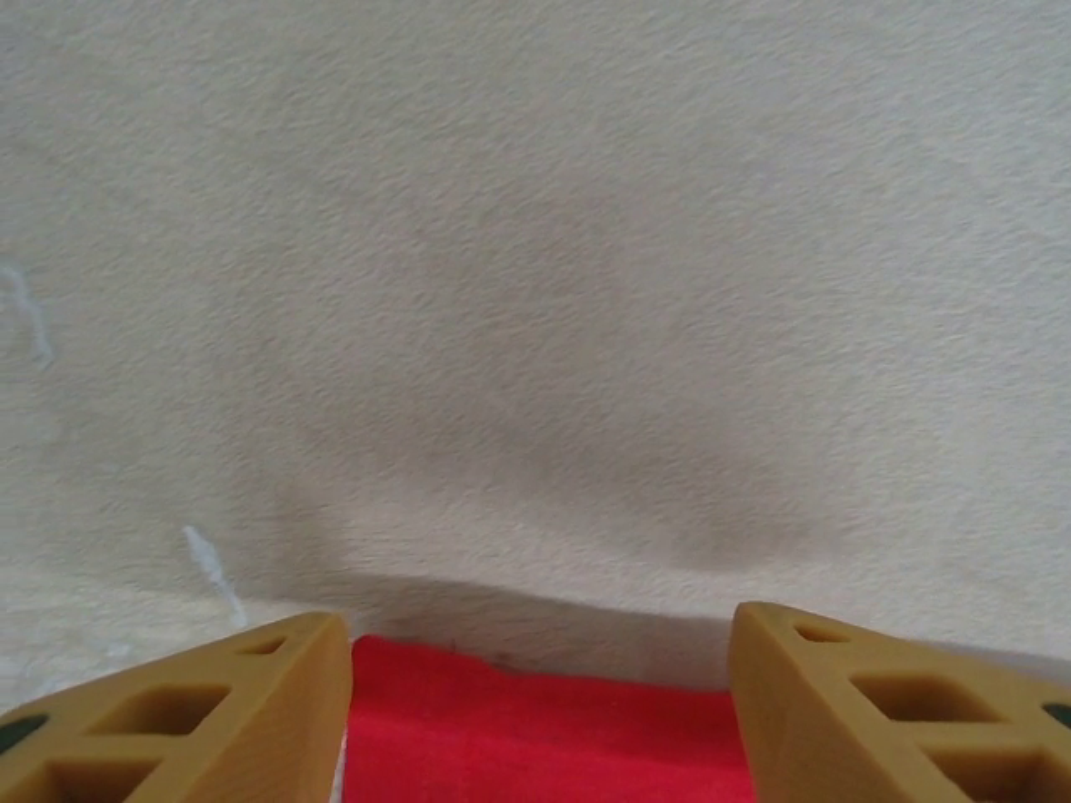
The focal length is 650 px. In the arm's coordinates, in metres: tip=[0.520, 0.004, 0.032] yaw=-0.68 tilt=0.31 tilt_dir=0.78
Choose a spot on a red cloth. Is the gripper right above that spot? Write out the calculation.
Red cloth: at (447, 728)
Spot straight below the gripper: (532, 603)
Gap right in the image ~ -0.012 m
Gap up in the image ~ -0.015 m
Image right, in the arm's axes = (cos(yaw), sin(yaw)) = (cos(-0.68), sin(-0.68)) = (0.778, -0.629)
Image up, in the arm's axes = (-sin(yaw), cos(yaw)) = (0.629, 0.778)
Move = gap right * image right + gap up * image up = -0.012 * (0.778, -0.629) + (-0.015) * (0.629, 0.778) = (-0.019, -0.004) m
Target = tip + move = (0.520, 0.004) + (-0.019, -0.004) = (0.501, 0.000) m
Distance to move = sqrt((-0.019)**2 + (-0.004)**2) = 0.019 m
Lined up (within 0.02 m)? 0.019 < 0.02, so yes
